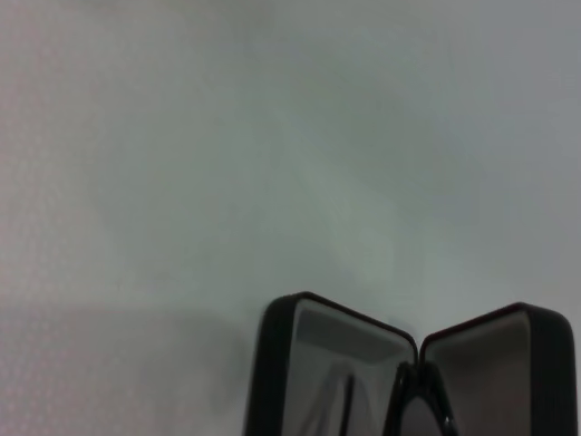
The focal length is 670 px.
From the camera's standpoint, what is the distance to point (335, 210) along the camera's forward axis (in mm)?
262

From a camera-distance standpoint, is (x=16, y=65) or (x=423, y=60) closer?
(x=16, y=65)

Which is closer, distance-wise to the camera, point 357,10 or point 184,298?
point 184,298

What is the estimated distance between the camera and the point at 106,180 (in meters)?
0.198

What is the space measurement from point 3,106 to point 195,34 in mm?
74

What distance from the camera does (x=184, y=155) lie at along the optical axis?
8.59 inches

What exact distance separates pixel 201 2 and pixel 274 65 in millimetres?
35

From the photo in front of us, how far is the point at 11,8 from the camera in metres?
0.189

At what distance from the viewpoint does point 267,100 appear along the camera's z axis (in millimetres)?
248

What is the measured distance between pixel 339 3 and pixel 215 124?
0.314 feet

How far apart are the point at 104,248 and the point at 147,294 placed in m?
0.019

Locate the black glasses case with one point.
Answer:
(290, 414)

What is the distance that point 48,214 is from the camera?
0.184m

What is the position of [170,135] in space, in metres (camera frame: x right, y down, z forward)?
(-0.038, -0.026, 0.216)

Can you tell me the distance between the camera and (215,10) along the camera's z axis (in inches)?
9.43

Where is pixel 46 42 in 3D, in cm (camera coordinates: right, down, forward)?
(-6.9, -4.9, 19.4)

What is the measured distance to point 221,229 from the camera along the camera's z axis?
22.3 centimetres

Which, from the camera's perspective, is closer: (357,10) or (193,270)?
(193,270)
